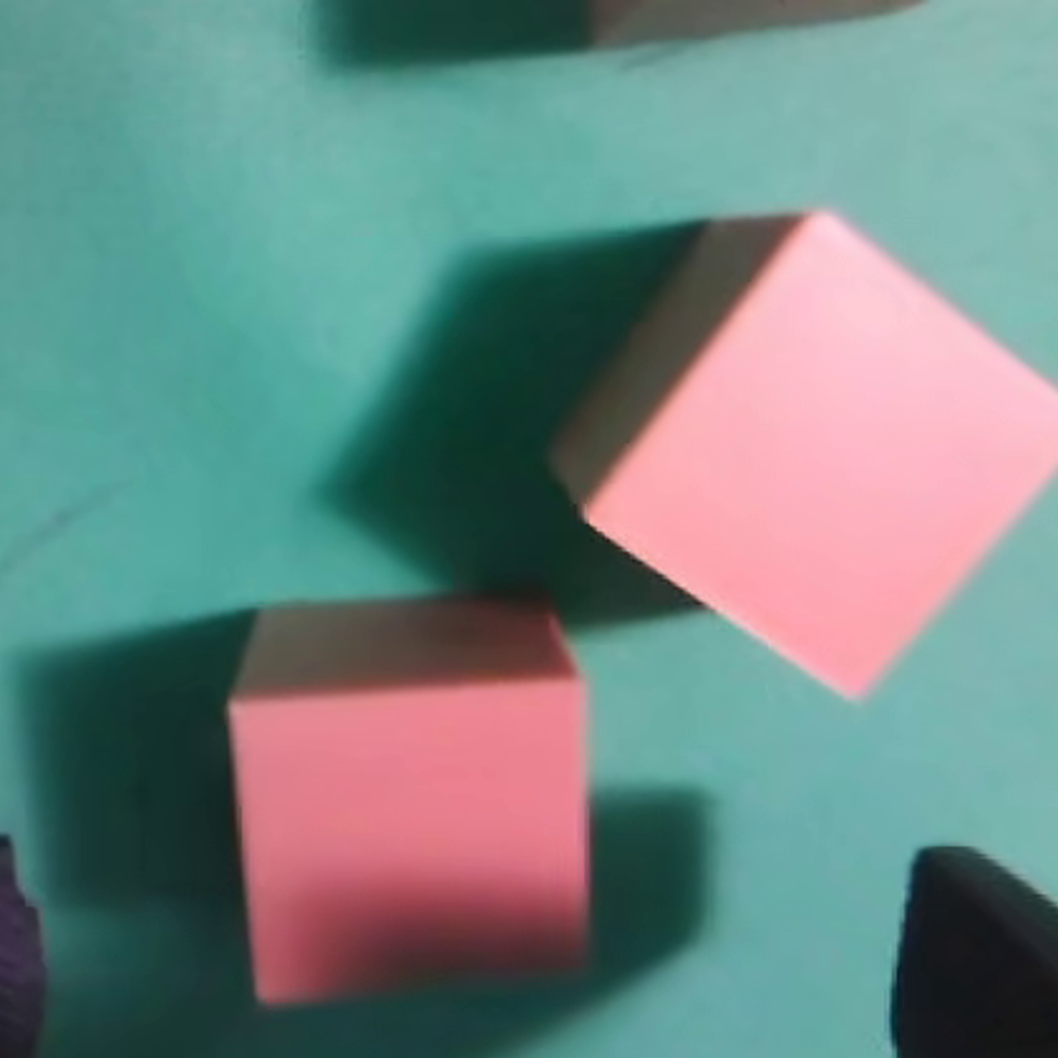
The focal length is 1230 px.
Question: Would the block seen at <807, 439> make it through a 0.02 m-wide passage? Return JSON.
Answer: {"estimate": false}

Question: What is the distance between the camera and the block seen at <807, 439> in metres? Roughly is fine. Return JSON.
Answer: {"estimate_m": 0.10}

